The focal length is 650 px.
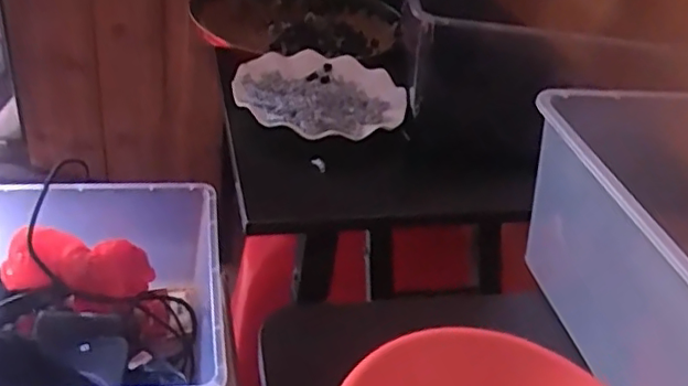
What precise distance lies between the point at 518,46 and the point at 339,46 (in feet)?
0.892

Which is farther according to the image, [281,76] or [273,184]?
[281,76]

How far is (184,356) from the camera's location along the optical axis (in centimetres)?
69.6

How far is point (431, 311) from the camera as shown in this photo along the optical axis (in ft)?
1.719

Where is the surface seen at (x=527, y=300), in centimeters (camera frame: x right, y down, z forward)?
(15.1, 8.8, 53.8)

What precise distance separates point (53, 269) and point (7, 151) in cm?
118.6

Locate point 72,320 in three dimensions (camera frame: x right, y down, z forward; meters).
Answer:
(-0.288, 0.135, 0.690)

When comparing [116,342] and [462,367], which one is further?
[116,342]

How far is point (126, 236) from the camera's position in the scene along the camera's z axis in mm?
779

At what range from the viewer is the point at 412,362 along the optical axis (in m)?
0.420

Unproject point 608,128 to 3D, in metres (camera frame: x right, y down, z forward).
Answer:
(0.249, -0.061, 0.616)

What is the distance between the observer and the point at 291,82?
0.718 m

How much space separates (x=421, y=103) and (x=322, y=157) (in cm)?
11.5

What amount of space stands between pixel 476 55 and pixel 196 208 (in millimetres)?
366

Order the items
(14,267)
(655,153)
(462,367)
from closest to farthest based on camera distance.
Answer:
(462,367), (655,153), (14,267)

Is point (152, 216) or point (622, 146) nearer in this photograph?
point (622, 146)

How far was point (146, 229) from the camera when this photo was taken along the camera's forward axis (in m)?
0.776

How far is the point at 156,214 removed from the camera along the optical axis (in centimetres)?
76.8

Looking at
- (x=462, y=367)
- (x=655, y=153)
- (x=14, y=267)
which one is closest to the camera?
(x=462, y=367)

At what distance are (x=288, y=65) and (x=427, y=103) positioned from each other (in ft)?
0.617

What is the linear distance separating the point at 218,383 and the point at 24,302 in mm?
308

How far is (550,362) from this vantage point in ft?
1.430

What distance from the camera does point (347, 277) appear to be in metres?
0.716
